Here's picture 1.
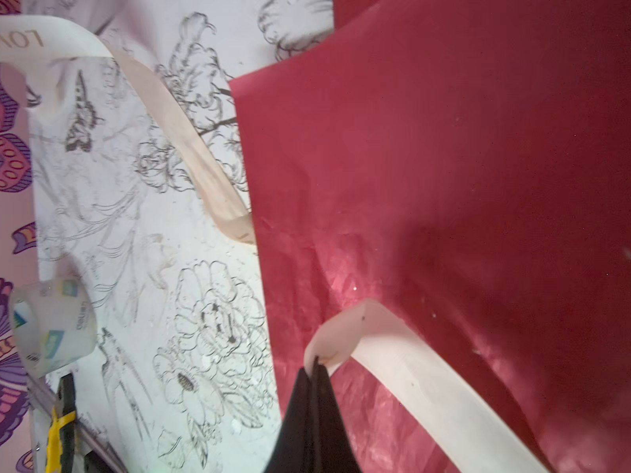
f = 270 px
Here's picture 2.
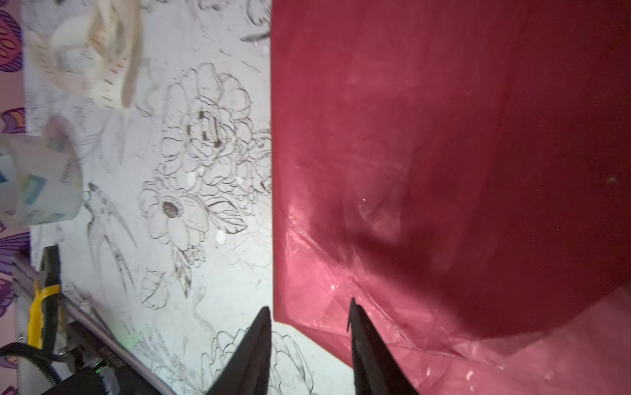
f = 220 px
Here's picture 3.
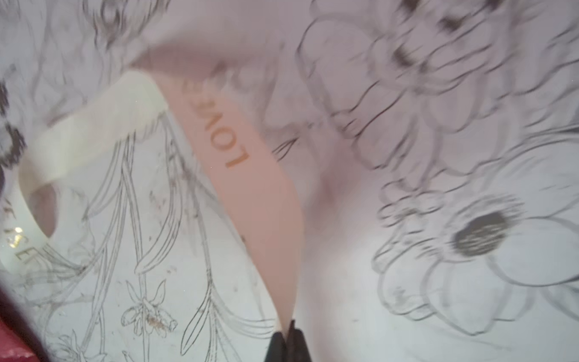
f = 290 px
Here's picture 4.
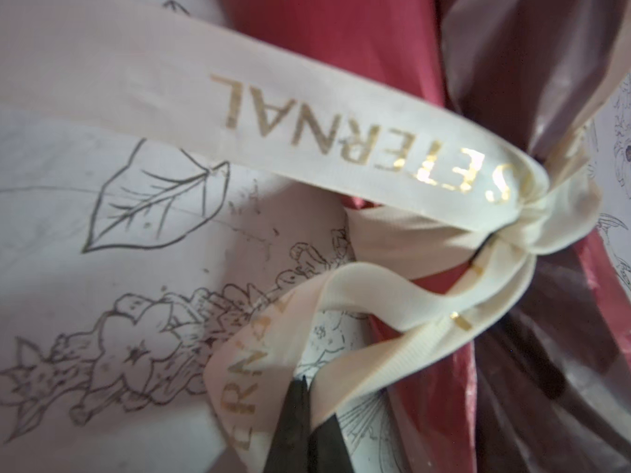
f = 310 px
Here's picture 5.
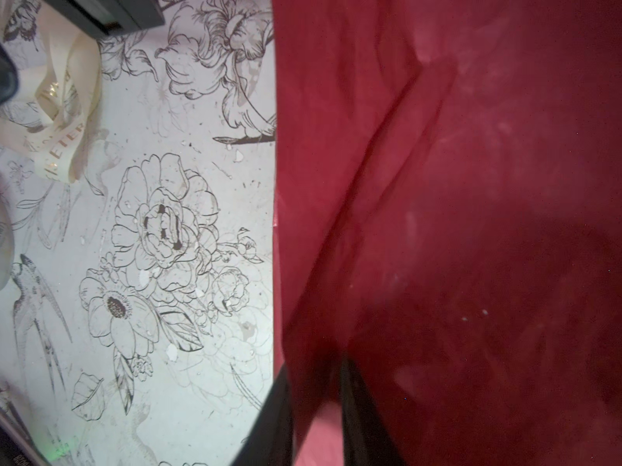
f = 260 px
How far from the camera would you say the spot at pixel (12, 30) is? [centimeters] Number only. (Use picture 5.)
26.2
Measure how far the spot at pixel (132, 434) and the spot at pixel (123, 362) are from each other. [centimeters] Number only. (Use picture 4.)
1.6
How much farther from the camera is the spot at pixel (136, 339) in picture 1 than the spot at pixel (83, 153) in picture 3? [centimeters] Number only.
12.4
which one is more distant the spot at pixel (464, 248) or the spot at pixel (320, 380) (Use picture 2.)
spot at pixel (320, 380)
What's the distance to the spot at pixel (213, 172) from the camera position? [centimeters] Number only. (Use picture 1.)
20.6
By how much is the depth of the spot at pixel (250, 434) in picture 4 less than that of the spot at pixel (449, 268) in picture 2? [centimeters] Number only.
3.7
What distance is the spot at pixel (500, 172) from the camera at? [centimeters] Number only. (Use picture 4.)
7.6
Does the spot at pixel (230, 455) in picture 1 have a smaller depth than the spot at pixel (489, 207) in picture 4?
nope
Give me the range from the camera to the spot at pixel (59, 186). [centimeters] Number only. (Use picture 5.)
24.3
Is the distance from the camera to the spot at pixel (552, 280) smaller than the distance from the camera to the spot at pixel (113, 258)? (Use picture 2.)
yep
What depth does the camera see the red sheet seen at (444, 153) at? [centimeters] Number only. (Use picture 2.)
12.0
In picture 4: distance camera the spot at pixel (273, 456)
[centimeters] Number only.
7.1
